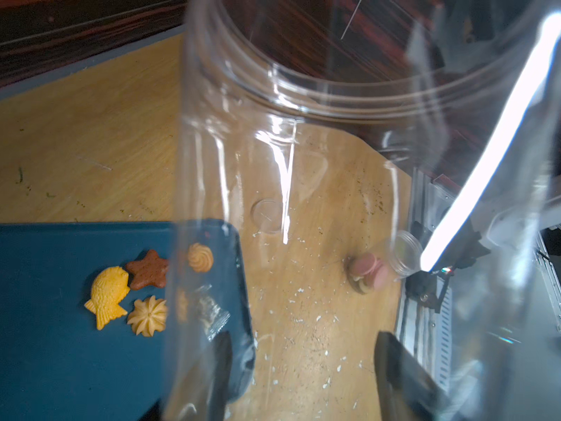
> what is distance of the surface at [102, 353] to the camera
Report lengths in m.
Roughly 0.27 meters from the viewpoint.
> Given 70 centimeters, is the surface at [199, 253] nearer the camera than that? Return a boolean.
True
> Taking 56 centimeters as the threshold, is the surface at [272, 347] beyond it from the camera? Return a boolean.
False
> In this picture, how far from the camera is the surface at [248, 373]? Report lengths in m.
Roughly 0.31 meters.
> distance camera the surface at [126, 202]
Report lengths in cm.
Around 36 centimeters.
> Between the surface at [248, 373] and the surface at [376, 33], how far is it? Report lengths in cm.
Close to 69 centimeters.
